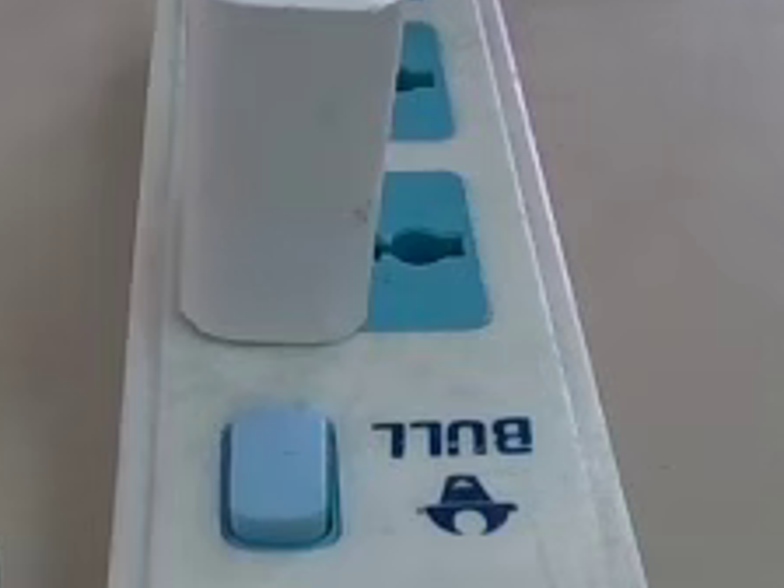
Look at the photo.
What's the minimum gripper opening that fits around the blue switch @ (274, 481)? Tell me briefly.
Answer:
My estimate is 13 millimeters.
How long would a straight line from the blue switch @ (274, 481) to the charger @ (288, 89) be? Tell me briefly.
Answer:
Estimated: 41 millimeters.
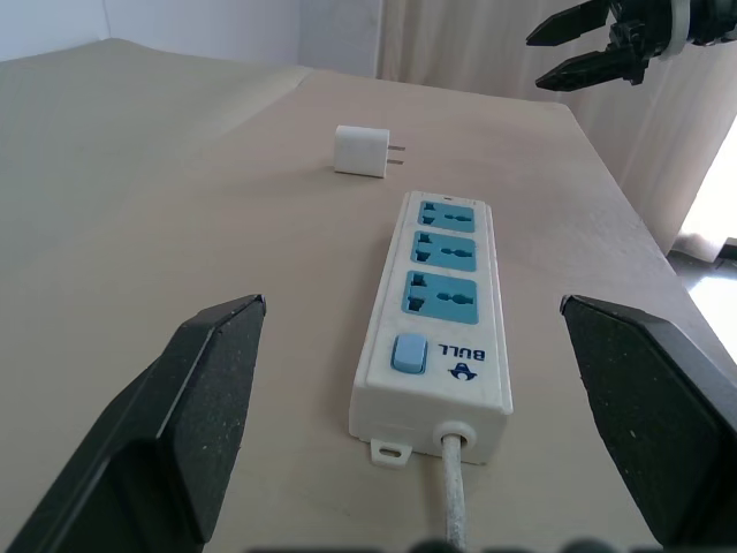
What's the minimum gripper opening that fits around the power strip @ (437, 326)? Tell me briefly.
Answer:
My estimate is 56 millimeters.
